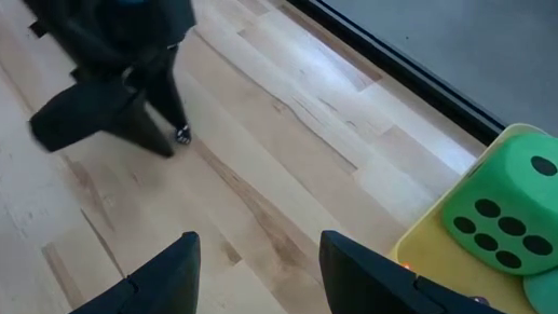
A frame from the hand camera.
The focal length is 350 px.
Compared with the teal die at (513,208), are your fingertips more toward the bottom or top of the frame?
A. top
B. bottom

B

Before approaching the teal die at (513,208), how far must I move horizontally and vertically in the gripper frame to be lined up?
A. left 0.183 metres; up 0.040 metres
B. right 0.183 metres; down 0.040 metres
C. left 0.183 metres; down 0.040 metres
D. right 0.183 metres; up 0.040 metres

B

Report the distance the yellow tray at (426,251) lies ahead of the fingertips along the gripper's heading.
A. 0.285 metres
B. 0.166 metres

B

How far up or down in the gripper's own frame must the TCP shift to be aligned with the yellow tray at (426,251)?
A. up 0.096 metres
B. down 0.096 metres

B

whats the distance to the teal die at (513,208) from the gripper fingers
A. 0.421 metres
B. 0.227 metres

B

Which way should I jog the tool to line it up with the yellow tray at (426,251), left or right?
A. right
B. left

A

